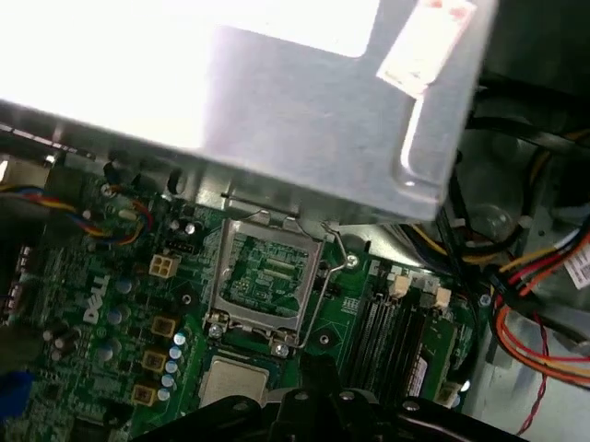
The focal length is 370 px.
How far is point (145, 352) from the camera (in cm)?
18.5
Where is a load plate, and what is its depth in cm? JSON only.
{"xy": [260, 277], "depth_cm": 19.4}
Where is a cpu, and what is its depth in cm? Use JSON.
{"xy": [235, 385], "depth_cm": 18.7}
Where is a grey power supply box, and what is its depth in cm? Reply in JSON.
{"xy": [313, 121], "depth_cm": 5.0}
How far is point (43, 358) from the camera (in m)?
0.193
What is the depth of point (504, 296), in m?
0.154
